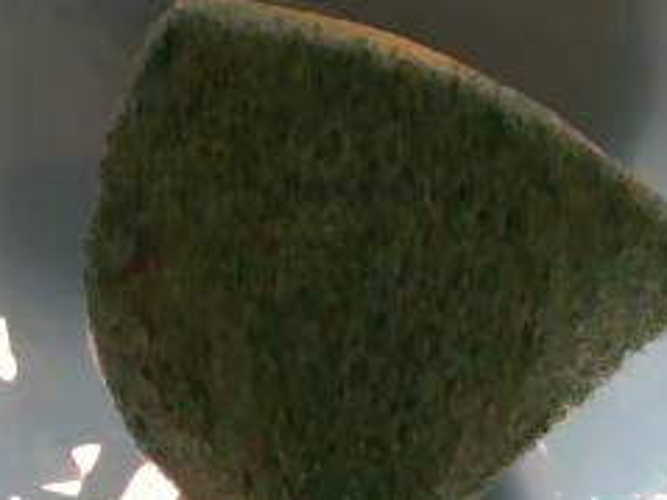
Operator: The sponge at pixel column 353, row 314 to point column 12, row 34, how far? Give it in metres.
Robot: 0.050 m
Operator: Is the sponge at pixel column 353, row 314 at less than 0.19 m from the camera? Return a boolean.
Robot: True
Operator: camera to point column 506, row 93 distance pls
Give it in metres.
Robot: 0.085 m
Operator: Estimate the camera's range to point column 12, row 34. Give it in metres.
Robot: 0.098 m
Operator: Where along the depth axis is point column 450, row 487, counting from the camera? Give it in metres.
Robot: 0.083 m
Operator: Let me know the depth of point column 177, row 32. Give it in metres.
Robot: 0.086 m
